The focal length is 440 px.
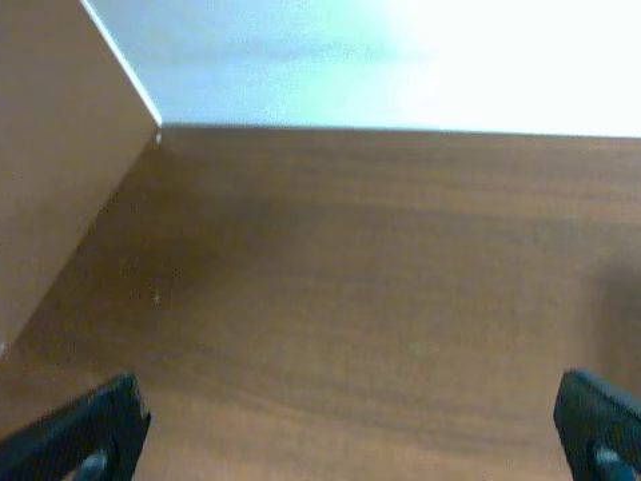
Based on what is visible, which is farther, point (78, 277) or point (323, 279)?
point (78, 277)

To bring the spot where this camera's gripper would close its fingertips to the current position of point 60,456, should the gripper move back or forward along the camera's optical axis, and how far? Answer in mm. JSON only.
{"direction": "back", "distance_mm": 23}

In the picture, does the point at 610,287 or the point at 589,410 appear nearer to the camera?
the point at 589,410

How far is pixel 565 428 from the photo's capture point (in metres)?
0.088

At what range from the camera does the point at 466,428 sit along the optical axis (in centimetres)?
38.9

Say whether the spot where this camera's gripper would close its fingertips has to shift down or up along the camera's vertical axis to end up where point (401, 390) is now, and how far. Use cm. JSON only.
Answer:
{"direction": "down", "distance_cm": 11.4}

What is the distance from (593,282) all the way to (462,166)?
0.219 m

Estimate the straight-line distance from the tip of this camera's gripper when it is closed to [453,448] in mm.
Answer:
346

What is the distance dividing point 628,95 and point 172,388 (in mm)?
632

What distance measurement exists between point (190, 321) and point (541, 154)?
0.493 meters

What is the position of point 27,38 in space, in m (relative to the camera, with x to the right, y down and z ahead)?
(-0.349, -0.242, 0.544)

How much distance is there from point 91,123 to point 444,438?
2.012 feet

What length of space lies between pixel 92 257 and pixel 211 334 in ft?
0.776

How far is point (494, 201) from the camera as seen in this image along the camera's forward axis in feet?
1.724

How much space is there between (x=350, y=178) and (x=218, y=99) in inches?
10.08

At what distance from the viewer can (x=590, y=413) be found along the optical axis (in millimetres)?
78

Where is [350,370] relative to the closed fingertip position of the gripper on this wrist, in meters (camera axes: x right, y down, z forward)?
(0.025, 0.100, 0.351)

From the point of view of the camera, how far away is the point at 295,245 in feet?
1.820

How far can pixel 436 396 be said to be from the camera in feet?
1.351

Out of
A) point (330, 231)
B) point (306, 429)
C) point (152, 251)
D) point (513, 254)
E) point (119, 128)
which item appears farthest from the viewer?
point (119, 128)

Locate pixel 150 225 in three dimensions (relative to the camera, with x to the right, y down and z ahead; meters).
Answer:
(-0.239, -0.022, 0.633)

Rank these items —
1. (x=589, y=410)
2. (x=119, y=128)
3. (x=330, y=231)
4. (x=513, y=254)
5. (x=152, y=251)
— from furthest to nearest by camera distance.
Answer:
1. (x=119, y=128)
2. (x=152, y=251)
3. (x=330, y=231)
4. (x=513, y=254)
5. (x=589, y=410)

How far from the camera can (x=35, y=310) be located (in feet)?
1.939

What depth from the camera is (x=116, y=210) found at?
667 mm

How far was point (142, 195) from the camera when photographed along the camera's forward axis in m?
0.675

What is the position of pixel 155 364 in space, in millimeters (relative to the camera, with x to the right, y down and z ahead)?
(-184, 139, 502)

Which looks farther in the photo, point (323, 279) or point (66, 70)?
point (66, 70)
